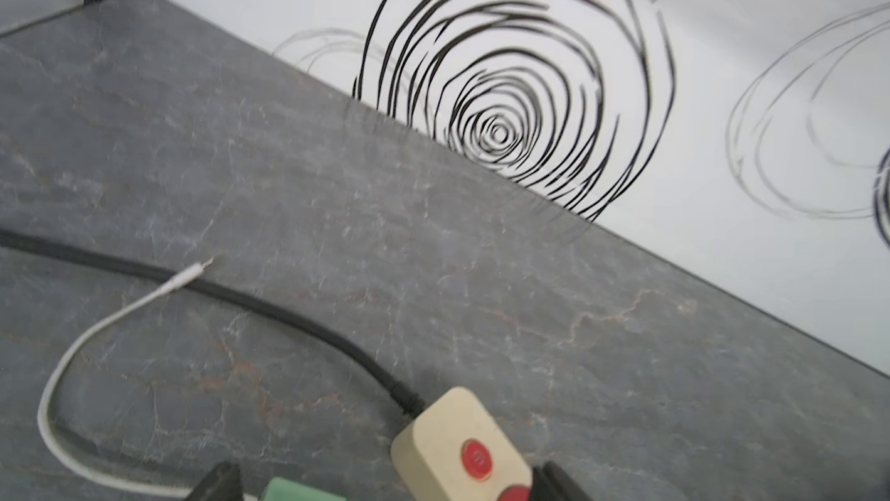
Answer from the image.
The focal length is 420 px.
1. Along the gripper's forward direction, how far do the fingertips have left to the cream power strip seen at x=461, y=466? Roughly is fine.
Still 0.07 metres.
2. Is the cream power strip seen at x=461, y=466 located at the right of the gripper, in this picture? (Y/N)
Y.
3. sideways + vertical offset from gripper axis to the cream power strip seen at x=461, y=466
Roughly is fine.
Move 0.03 metres to the right and 0.09 metres down.
